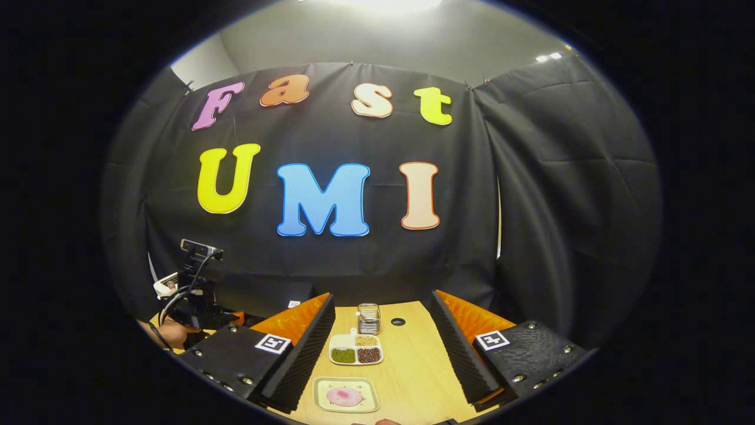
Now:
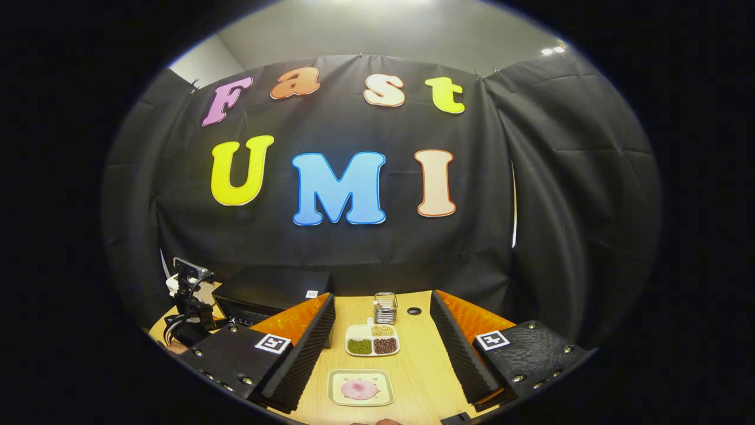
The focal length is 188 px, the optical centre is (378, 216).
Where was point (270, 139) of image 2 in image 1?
[257, 148]
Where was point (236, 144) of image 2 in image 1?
[223, 151]
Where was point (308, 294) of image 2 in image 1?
[290, 303]
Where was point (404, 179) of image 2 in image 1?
[388, 191]
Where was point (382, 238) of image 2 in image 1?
[365, 250]
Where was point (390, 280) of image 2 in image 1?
[372, 292]
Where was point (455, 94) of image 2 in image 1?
[443, 105]
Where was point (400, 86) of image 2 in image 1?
[388, 96]
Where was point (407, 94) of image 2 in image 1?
[395, 104]
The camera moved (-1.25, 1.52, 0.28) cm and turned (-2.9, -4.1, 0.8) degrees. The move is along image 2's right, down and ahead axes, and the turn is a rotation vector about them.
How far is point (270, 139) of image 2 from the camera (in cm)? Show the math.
In image 1: (257, 148)
Lens distortion: too large to triangulate
Estimated depth: about 59.1 cm
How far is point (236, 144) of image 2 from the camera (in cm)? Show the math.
In image 1: (223, 151)
Lens distortion: too large to triangulate
Estimated depth: about 56.0 cm
